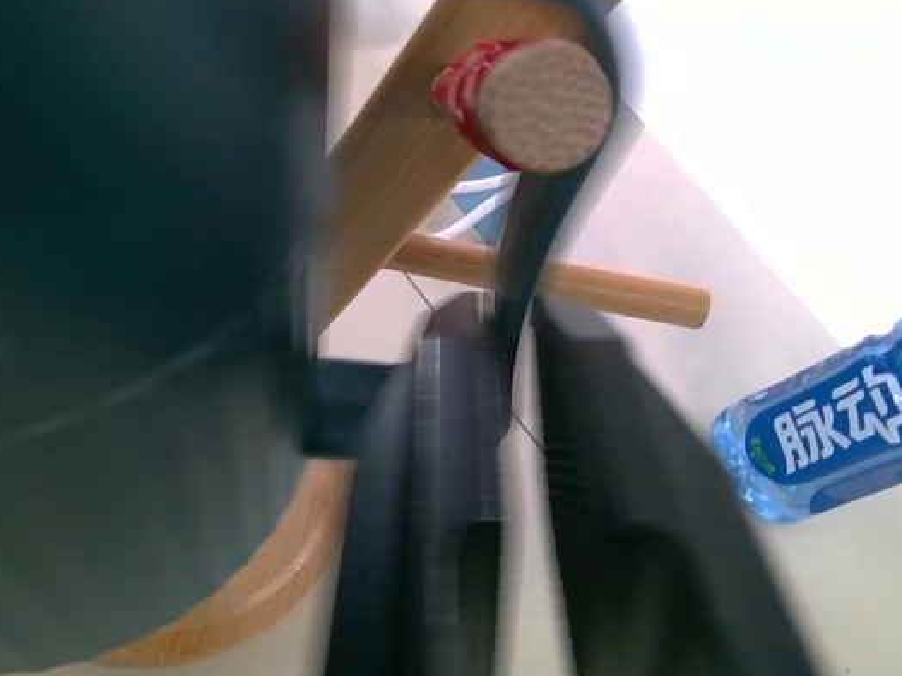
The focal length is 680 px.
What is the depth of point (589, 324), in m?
0.083
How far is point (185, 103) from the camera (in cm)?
6.1
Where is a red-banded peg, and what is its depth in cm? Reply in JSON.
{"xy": [541, 106], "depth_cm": 6.7}
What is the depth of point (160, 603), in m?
0.097
